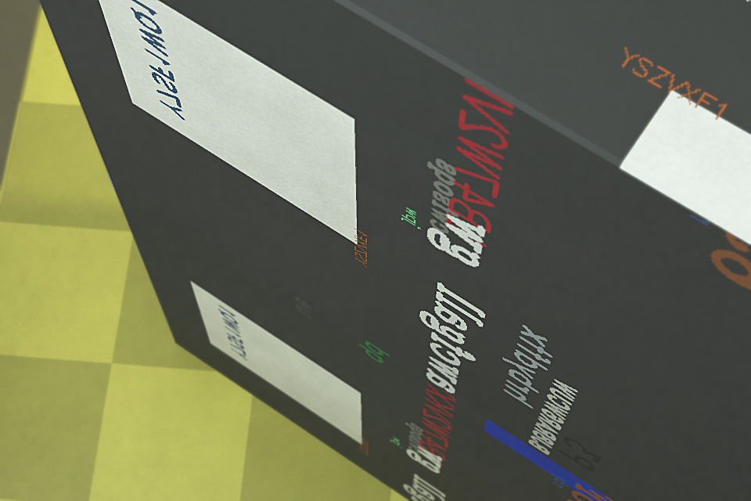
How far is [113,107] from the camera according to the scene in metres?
0.30

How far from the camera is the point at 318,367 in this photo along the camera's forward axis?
381 millimetres

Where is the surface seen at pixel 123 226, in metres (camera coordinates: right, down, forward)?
(-0.091, -0.009, 0.490)

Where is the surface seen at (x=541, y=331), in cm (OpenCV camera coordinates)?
(3.2, 1.5, 25.8)

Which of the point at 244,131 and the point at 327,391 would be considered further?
the point at 327,391

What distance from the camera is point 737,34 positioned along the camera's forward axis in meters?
0.20

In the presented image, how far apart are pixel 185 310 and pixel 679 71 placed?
252 millimetres

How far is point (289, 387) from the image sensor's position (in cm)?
42.2

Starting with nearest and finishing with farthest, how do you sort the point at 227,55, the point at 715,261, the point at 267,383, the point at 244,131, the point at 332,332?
the point at 715,261
the point at 227,55
the point at 244,131
the point at 332,332
the point at 267,383

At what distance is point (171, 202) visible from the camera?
13.26 inches

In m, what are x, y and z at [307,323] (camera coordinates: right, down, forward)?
(-0.018, 0.019, 0.352)

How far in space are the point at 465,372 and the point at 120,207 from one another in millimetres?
223

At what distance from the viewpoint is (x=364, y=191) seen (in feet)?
0.84

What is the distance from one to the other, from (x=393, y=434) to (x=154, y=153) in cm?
12.2

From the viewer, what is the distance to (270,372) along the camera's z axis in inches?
16.57

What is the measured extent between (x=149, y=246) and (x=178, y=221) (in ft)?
0.13

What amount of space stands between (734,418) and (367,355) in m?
0.12

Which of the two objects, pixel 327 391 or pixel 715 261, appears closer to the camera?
pixel 715 261

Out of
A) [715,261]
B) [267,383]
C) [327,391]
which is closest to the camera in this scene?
[715,261]

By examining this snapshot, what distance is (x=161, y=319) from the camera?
0.48 m

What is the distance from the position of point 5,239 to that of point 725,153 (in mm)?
348

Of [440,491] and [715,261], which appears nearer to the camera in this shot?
[715,261]

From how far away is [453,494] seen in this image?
0.41 m
